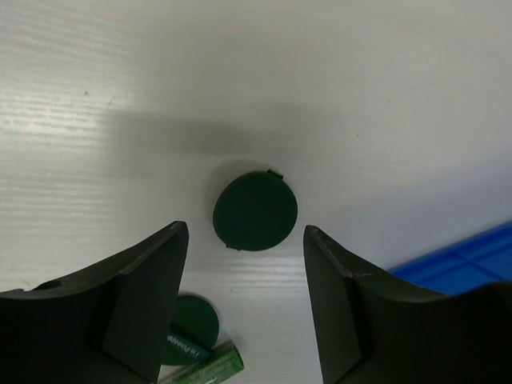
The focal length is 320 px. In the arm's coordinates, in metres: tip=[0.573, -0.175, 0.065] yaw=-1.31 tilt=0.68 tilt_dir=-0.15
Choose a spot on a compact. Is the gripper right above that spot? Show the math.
Compact: at (255, 210)
Spot straight below the gripper: (227, 209)
Error right in the image ≈ 0.017 m
Error up in the image ≈ -0.003 m
Image right, in the arm's axes = (cos(yaw), sin(yaw)) = (cos(-1.31), sin(-1.31)) = (0.258, -0.966)
Image up, in the arm's axes = (-sin(yaw), cos(yaw)) = (0.966, 0.258)
Move = error right · image right + error up · image up = 0.017 · (0.258, -0.966) + (-0.003) · (0.966, 0.258) = (0.001, -0.017) m
New position = tip + move = (0.573, -0.175) + (0.001, -0.017) = (0.574, -0.192) m
Length of the move = √(0.001² + (-0.017)²) = 0.017 m
Lined up (within 0.02 m)? 0.017 < 0.02, so yes
